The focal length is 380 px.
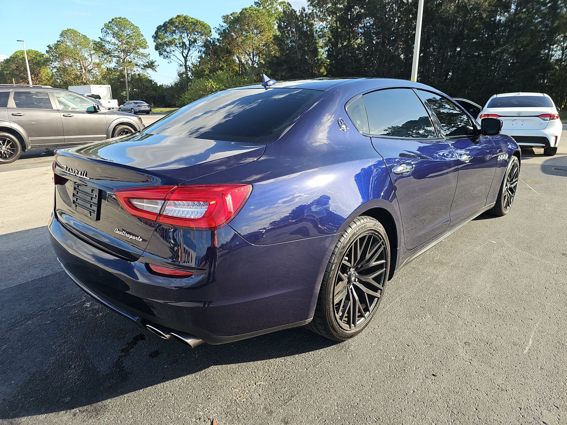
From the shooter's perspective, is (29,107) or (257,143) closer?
(257,143)

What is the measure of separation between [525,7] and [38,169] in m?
36.4

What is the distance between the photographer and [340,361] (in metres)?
2.22

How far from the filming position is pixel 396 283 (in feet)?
10.4

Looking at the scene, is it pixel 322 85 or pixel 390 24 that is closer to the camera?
pixel 322 85

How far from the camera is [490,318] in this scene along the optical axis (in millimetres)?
2650

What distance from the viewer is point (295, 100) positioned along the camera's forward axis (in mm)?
2479

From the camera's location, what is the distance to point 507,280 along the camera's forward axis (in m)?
3.19

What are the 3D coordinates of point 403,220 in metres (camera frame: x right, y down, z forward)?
(0.84, 0.05, 2.63)

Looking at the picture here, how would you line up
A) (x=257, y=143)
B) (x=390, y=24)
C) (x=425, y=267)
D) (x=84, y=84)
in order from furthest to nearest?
1. (x=84, y=84)
2. (x=390, y=24)
3. (x=425, y=267)
4. (x=257, y=143)

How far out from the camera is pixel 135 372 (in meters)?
2.10

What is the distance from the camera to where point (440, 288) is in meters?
3.07

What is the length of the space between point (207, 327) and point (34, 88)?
10253 millimetres

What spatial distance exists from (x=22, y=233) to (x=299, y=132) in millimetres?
3751

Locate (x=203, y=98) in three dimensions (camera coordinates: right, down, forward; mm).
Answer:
(-700, -1002, 3289)

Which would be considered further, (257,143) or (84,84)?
(84,84)

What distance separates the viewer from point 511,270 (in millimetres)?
3373

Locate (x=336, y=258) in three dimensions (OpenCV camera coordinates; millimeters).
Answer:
(291, 256, 2076)

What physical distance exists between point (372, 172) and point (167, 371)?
65.8 inches

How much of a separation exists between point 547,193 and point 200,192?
21.0 feet

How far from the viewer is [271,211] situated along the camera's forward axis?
1.79 meters

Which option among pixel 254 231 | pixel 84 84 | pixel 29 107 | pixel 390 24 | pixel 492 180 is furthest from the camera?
pixel 84 84

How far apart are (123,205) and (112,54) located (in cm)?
7899
